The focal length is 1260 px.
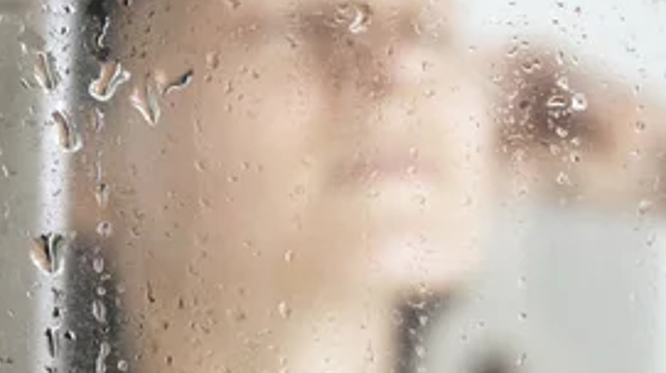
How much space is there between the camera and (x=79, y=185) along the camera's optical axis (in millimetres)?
459

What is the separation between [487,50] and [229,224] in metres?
0.12

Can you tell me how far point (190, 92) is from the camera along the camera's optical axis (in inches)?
18.4

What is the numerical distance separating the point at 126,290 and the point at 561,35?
0.19m

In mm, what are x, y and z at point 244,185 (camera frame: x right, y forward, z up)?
(-33, 470, 0)

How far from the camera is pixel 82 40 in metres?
0.46

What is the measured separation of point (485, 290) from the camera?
1.60ft

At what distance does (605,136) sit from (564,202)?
0.03 meters

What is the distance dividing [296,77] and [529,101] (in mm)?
91

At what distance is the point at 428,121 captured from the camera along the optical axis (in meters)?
0.48

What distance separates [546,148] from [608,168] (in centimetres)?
3

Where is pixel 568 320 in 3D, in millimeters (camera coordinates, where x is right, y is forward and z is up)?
(90, 496, -51)

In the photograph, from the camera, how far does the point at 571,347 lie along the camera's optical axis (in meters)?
0.50

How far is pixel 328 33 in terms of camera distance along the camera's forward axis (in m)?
0.48

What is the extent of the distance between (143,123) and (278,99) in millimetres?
52

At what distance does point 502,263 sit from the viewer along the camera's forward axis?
0.49m

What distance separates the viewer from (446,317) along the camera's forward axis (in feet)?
1.58

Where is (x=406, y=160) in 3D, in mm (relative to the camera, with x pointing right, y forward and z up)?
(28, 483, 10)
